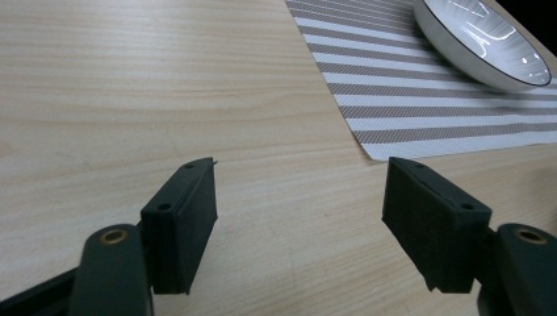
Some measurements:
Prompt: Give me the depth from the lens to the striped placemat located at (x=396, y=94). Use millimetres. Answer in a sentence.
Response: The striped placemat located at (x=396, y=94) lies at roughly 243 millimeters from the camera.

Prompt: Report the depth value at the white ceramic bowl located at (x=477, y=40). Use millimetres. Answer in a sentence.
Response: Along the camera's viewing axis, the white ceramic bowl located at (x=477, y=40) is 380 millimeters out.

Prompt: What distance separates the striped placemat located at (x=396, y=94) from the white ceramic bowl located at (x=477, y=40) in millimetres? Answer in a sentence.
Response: The striped placemat located at (x=396, y=94) and the white ceramic bowl located at (x=477, y=40) are 240 millimeters apart.

